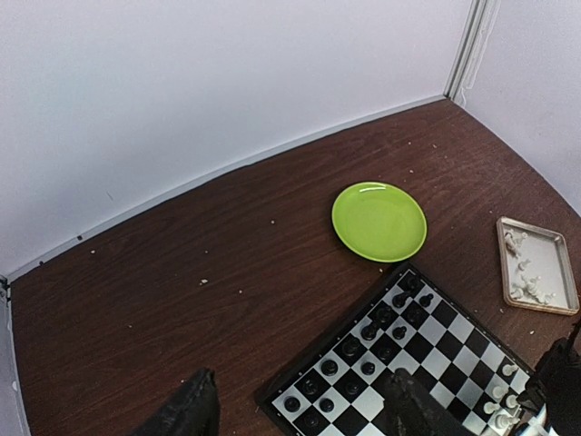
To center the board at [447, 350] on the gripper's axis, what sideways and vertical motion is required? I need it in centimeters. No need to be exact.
Right by 19 centimeters; down by 20 centimeters.

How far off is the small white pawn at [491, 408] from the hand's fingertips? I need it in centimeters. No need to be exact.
Roughly 36 centimeters.

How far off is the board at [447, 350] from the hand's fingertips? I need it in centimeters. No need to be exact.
Roughly 33 centimeters.

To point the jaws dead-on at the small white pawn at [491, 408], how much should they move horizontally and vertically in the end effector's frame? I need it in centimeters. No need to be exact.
Right by 24 centimeters; down by 24 centimeters.

